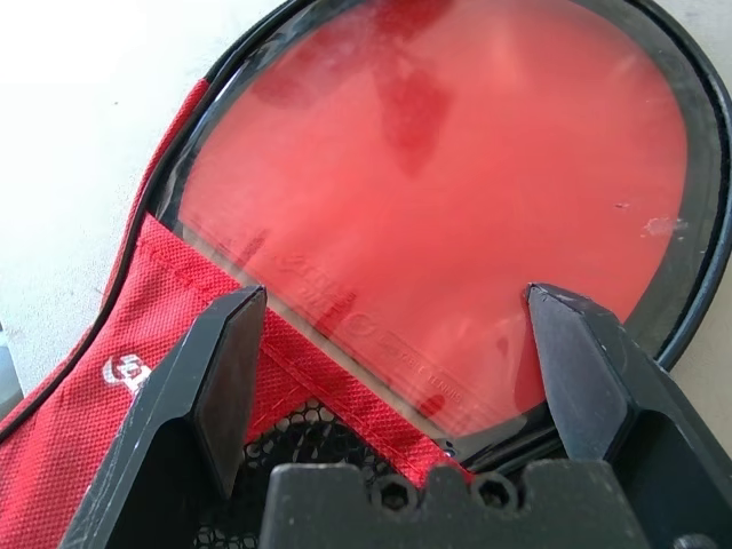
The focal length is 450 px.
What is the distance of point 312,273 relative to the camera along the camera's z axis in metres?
0.140

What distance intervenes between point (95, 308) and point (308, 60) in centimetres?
12.0

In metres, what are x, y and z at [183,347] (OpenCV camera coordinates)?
(-0.035, 0.014, 0.089)

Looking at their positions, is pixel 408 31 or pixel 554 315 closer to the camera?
pixel 554 315

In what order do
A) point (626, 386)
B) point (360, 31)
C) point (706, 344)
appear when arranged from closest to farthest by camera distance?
1. point (626, 386)
2. point (706, 344)
3. point (360, 31)

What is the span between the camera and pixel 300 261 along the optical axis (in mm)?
142

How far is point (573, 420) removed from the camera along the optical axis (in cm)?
9.3

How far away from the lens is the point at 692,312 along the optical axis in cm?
11.9

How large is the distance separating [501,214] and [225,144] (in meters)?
0.100

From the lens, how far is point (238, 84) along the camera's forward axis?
169 mm

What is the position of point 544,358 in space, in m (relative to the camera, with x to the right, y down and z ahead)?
(0.045, 0.020, 0.109)

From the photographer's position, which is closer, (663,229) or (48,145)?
(663,229)

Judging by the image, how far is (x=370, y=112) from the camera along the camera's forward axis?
0.156m

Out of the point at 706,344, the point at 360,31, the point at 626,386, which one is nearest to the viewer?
the point at 626,386

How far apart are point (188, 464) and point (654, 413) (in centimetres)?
8.0

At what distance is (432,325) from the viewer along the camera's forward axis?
0.429 feet

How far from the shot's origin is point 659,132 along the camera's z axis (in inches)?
5.43

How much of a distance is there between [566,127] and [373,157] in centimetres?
6.3

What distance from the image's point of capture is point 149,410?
0.076 meters

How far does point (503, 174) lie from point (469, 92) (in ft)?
0.107

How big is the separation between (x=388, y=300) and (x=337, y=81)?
8.3 centimetres

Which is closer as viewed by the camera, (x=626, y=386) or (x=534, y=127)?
(x=626, y=386)

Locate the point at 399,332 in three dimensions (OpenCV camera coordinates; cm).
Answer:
(1.2, 1.7, 13.1)
